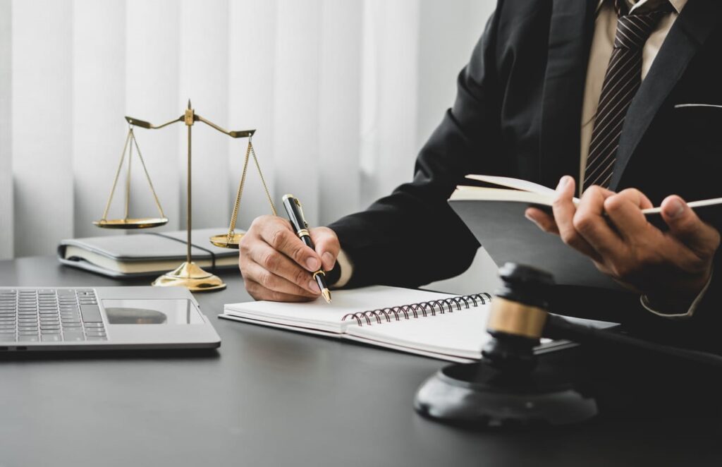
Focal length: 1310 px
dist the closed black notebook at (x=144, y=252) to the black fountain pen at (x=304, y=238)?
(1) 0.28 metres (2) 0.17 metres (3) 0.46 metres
(1)
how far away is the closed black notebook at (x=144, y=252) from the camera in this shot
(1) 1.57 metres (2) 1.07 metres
(1)
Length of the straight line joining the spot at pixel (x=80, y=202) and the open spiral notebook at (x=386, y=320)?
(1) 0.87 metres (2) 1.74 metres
(1)
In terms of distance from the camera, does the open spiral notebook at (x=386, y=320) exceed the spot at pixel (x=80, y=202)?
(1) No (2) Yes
(1)
